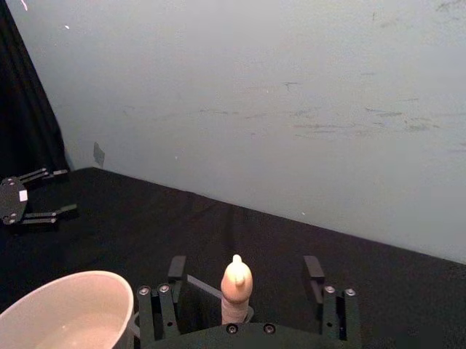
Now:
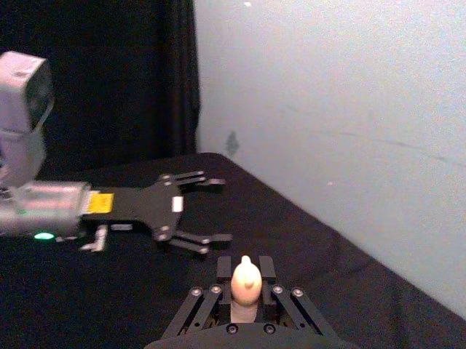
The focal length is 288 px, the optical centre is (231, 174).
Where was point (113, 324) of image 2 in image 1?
out of view
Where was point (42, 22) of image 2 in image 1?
out of view
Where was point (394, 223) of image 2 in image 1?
[220, 169]
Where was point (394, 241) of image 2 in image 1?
[225, 182]
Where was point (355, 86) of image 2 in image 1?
[162, 76]
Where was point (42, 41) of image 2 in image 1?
out of view
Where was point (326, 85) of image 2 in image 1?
[145, 81]
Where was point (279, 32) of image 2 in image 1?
[99, 46]
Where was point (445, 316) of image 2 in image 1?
[261, 217]
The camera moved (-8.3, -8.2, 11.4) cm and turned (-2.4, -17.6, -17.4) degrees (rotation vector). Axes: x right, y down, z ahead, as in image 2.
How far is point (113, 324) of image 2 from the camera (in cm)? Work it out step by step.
Same point in image 1: out of view, so can't triangulate
Estimated depth: about 31.4 cm
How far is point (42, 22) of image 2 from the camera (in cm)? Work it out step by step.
Same point in image 1: out of view, so can't triangulate
Estimated depth: about 69.0 cm
